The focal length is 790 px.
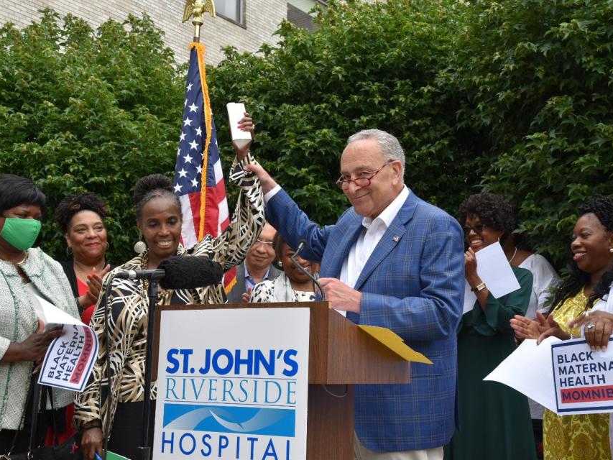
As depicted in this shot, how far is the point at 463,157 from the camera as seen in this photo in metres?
8.74

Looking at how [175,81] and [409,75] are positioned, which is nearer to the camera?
[409,75]

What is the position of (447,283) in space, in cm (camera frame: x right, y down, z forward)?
(65, 25, 365)

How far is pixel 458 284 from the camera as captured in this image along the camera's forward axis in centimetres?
369

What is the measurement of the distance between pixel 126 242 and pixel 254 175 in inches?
235

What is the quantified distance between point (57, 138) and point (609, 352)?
318 inches

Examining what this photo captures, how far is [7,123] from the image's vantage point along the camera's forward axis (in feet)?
34.0

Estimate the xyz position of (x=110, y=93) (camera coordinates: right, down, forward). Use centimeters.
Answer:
(-266, -184, 1070)

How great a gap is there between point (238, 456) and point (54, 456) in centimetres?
161

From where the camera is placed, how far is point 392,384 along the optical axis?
3649 mm

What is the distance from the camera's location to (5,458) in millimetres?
4185

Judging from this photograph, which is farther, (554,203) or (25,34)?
(25,34)

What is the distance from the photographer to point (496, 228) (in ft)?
19.8

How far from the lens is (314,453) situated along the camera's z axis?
3047 mm

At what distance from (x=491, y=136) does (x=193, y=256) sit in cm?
531

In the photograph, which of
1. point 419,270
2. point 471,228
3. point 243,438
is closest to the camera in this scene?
point 243,438

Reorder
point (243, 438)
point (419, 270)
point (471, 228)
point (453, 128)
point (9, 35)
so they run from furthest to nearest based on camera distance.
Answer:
1. point (9, 35)
2. point (453, 128)
3. point (471, 228)
4. point (419, 270)
5. point (243, 438)

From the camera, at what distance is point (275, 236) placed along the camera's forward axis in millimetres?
6380

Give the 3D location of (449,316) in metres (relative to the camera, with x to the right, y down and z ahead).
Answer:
(0.65, 0.40, 3.61)

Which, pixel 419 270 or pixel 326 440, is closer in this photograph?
pixel 326 440

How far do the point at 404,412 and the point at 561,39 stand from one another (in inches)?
183

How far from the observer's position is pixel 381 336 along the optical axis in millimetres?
2983

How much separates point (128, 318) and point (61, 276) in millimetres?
1107
